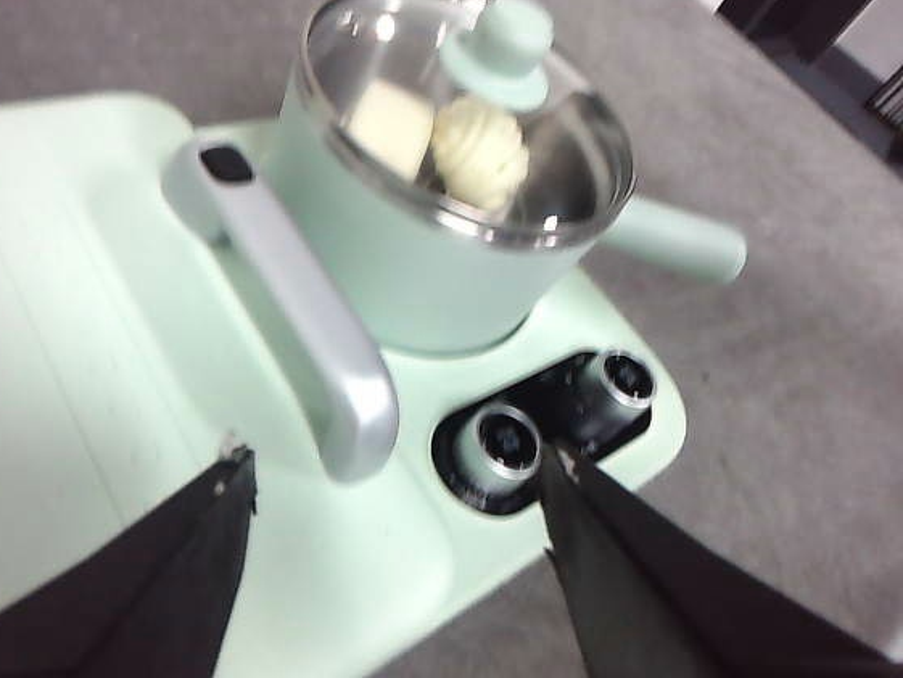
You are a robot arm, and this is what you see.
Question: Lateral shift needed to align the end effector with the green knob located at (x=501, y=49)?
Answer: right 4 cm

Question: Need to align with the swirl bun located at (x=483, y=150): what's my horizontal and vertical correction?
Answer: right 4 cm / up 2 cm

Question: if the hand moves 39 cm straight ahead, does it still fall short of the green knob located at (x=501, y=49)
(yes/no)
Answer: no

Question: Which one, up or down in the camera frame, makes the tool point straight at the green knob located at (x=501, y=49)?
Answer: up

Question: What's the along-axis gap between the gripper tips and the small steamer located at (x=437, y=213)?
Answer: approx. 15 cm

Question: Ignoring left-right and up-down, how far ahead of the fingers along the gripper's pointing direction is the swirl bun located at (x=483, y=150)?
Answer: approx. 22 cm

